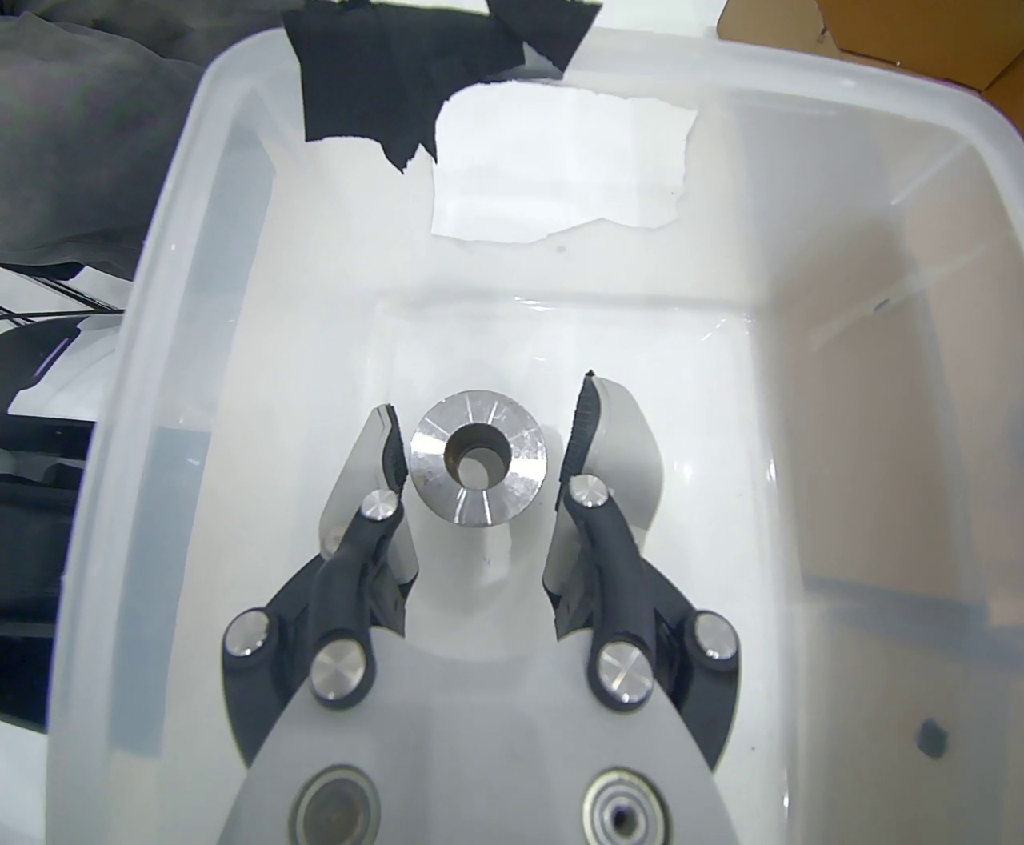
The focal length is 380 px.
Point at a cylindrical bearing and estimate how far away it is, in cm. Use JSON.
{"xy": [496, 435], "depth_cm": 11.1}
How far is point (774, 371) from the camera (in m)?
0.159
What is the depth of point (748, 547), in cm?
14.9
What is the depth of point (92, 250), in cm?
33.2
